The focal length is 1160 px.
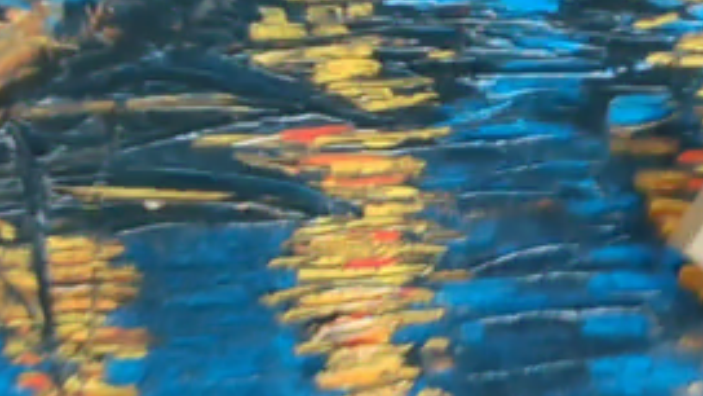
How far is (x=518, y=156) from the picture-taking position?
414 millimetres

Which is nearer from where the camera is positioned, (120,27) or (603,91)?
(603,91)

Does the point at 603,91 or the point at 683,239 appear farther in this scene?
the point at 603,91

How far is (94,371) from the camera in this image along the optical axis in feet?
1.451

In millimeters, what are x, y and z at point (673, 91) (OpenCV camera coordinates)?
(114, -38, 406)

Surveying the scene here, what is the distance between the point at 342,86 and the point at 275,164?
1.48 inches

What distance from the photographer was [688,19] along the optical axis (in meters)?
0.405

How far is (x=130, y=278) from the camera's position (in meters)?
0.439

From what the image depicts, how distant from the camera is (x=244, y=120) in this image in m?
0.431

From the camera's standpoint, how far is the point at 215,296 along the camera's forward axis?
0.434m

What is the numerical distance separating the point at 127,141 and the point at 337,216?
8.2 centimetres

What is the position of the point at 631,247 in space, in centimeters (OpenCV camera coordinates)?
(9.9, 1.7, 40.7)

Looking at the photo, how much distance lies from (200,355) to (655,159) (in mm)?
181

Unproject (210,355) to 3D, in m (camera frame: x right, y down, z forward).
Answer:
(-0.052, 0.058, 0.435)

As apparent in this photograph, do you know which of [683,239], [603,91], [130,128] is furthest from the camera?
[130,128]

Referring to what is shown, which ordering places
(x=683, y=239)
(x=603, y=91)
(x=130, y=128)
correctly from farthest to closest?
(x=130, y=128) → (x=603, y=91) → (x=683, y=239)

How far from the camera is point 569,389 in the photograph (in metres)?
0.413

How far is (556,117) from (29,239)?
0.654ft

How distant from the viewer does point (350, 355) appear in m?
0.426

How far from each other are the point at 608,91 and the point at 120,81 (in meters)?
0.178

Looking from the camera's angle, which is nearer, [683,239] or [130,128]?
[683,239]

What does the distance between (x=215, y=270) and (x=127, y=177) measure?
47mm

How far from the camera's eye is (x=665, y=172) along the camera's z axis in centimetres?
40.6
